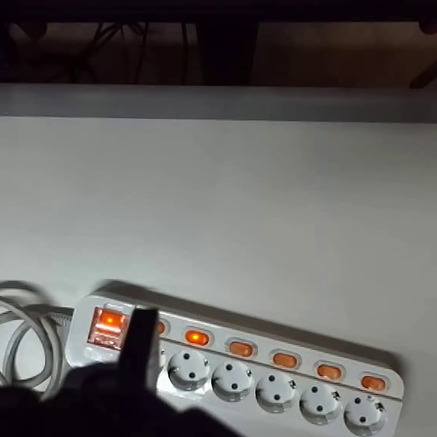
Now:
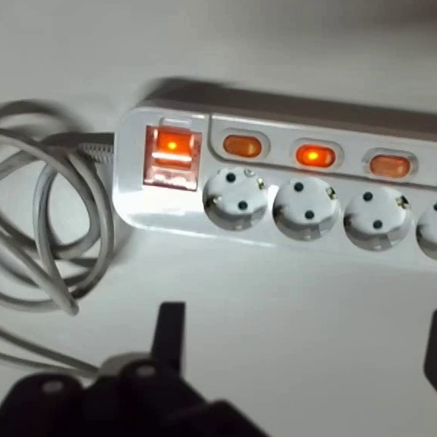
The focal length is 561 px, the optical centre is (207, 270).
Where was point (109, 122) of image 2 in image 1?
[71, 301]
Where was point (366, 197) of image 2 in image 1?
[228, 367]
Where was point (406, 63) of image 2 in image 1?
[256, 290]
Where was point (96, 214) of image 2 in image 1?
[51, 359]
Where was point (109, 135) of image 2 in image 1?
[70, 309]
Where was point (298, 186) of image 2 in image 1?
[186, 355]
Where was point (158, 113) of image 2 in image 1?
[104, 300]
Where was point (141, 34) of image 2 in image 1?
[100, 252]
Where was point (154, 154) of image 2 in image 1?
[97, 324]
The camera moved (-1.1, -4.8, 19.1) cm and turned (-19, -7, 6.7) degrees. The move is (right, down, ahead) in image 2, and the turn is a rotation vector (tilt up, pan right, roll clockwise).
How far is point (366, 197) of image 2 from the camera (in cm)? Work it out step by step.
Match in image 1: (228, 367)
Lens distortion: small
With the camera's turn undone = (228, 367) rotated by (19, 7, -6.7) degrees = (298, 172)
Shift in x = 298 - 366 = -68 px
Pixels from centre = 298 - 207 = 91 px
Depth = (focal length * move right - pixels from centre * move ahead) / shift = (561 * (-1.1) - 91 * 19.1) / (-68) = (-617.1 - 1738.1) / (-68) = -2355.2 / (-68) = 34.6 cm
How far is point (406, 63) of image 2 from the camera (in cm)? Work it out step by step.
Match in image 1: (256, 290)
Lens distortion: small
With the camera's turn undone = (256, 290) rotated by (19, 7, -6.7) degrees = (321, 87)
Shift in x = 321 - 406 = -85 px
Pixels from centre = 321 - 207 = 114 px
Depth = (focal length * move right - pixels from centre * move ahead) / shift = (561 * (-1.1) - 114 * 19.1) / (-85) = (-617.1 - 2177.4) / (-85) = -2794.5 / (-85) = 32.9 cm
